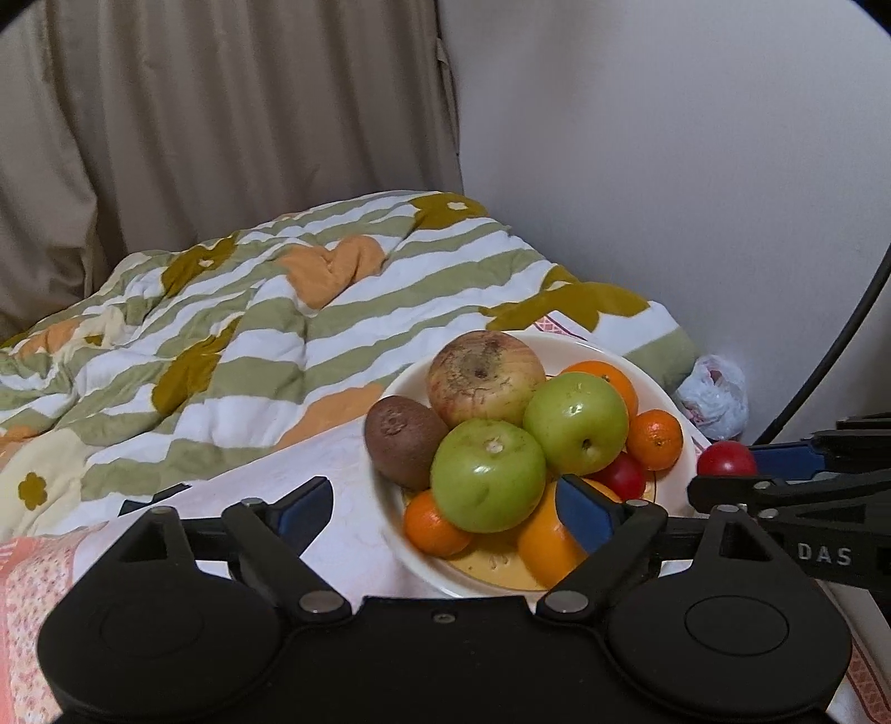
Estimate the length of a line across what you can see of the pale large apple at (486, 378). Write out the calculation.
True size ~ 6.9 cm
Edge pixels: (426, 380), (545, 377)
Size in pixels = sqrt((545 - 426)**2 + (380 - 377)**2) = 119 px
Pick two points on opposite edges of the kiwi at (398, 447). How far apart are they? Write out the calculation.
True size ~ 4.2 cm
Edge pixels: (387, 477), (416, 401)
Size in pixels = sqrt((416 - 387)**2 + (477 - 401)**2) = 81 px
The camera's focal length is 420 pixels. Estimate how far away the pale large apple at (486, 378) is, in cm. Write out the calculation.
Distance = focal length * true size / size in pixels = 420 * 6.9 / 119 = 24.4 cm
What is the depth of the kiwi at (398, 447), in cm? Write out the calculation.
Distance = focal length * true size / size in pixels = 420 * 4.2 / 81 = 21.8 cm
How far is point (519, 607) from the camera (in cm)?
6.1
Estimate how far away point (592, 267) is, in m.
0.882
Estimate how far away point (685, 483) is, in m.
0.205
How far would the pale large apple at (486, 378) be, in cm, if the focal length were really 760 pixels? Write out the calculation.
Distance = focal length * true size / size in pixels = 760 * 6.9 / 119 = 44.1 cm
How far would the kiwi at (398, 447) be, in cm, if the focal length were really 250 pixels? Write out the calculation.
Distance = focal length * true size / size in pixels = 250 * 4.2 / 81 = 13.0 cm
